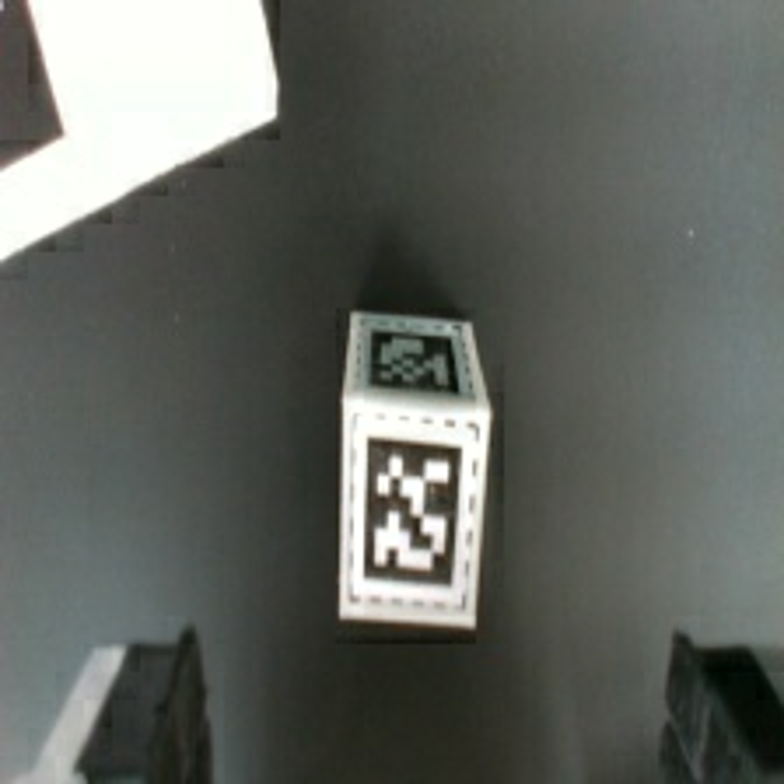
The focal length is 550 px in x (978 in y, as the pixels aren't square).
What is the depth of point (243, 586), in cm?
15.7
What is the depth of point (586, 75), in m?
0.130
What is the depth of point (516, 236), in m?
0.138
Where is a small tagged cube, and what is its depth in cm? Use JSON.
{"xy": [418, 414], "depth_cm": 11.4}
